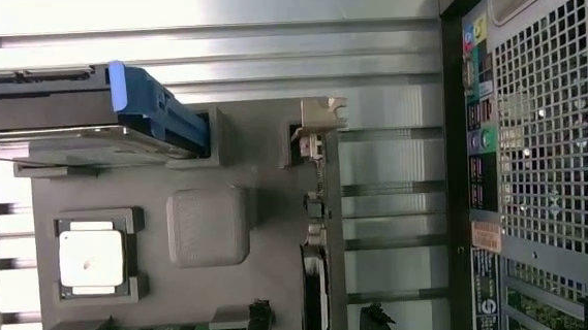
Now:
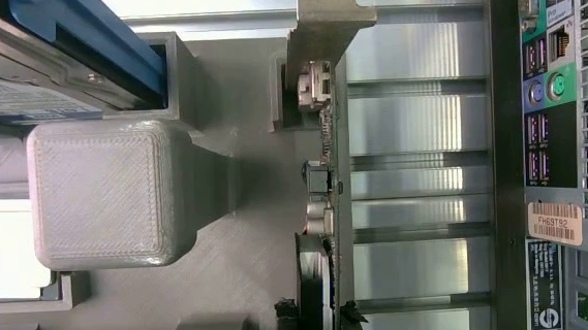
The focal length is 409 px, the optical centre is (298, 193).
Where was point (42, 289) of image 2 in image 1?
[116, 287]
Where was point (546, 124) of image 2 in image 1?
[481, 165]
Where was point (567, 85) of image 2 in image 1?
[491, 139]
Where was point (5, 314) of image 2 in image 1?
[86, 304]
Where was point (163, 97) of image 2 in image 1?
[206, 148]
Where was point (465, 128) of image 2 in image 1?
[427, 164]
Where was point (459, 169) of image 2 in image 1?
[423, 195]
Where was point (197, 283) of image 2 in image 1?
[227, 281]
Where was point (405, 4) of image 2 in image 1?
[383, 72]
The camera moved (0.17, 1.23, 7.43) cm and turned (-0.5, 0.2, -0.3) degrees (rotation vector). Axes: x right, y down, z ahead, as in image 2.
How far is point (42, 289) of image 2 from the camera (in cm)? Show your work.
Same point in image 1: (116, 287)
Lens distortion: small
Corrected for the turn = (116, 287) rotated by (0.5, -0.2, 0.3) degrees = (114, 282)
Disparity in x = 114 - 42 = 72 px
Pixels from centre = 114 - 298 = -184 px
Depth = (focal length * move right - pixels from centre * move ahead) / disparity = (409 * 0.17 - (-184) * 7.43) / 72 = (69.53 - (-1367.12)) / 72 = 1436.65 / 72 = 20.0 cm
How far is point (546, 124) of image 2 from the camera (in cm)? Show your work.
Same point in image 1: (481, 165)
Lens distortion: small
Corrected for the turn = (481, 165) rotated by (0.5, -0.2, 0.3) degrees = (480, 162)
Disparity in x = 480 - 546 = -66 px
Pixels from centre = 480 - 298 = 182 px
Depth = (focal length * move right - pixels from centre * move ahead) / disparity = (409 * 0.17 - 182 * 7.43) / (-66) = (69.53 - 1352.26) / (-66) = -1282.73 / (-66) = 19.4 cm
